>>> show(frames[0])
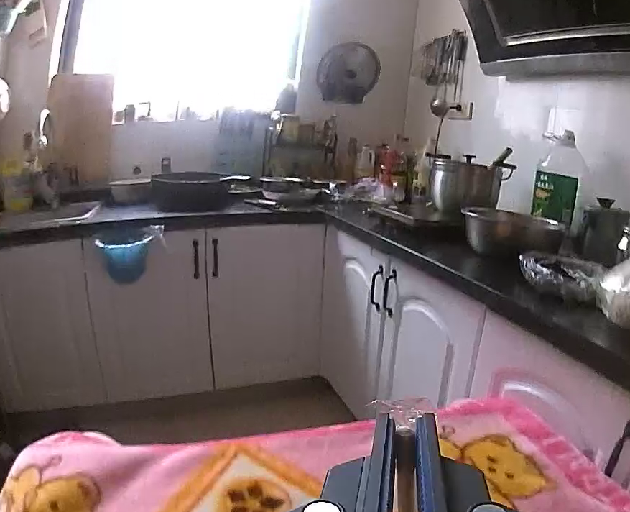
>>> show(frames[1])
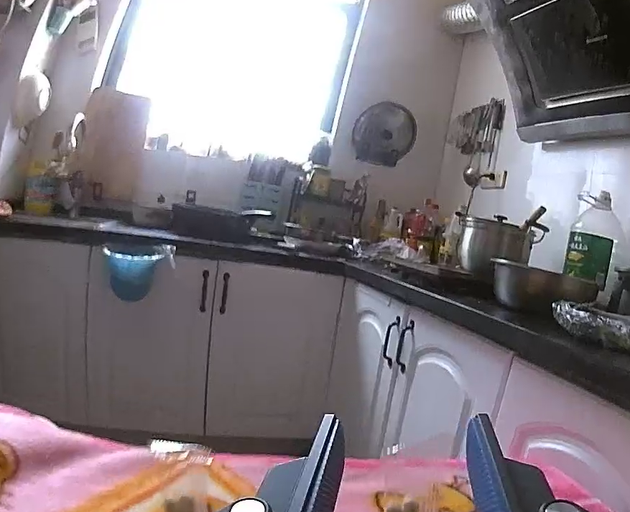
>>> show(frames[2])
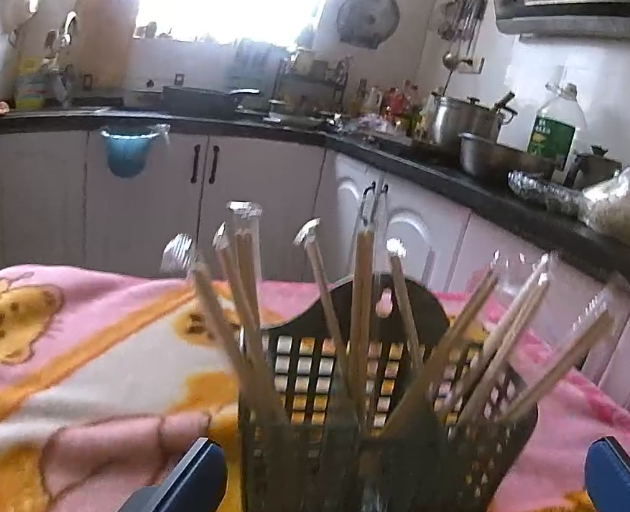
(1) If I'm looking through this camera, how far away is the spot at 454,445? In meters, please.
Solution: 0.23m
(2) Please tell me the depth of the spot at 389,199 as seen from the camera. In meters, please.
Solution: 1.13m
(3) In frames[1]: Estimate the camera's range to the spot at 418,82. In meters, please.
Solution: 2.02m
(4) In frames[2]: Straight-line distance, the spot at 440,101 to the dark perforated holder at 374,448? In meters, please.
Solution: 1.29m
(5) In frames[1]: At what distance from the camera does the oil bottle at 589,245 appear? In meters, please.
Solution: 0.96m
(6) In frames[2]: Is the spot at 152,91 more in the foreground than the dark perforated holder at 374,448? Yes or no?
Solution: no
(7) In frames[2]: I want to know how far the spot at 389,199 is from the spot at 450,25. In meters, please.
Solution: 1.23m
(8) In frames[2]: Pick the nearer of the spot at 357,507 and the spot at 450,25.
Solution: the spot at 357,507
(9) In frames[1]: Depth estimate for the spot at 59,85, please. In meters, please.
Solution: 1.59m
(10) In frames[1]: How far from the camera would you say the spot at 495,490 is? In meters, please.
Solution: 0.08m
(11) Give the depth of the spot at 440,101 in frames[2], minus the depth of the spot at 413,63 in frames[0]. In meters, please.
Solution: -0.69m
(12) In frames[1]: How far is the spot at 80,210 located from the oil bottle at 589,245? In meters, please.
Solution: 1.75m
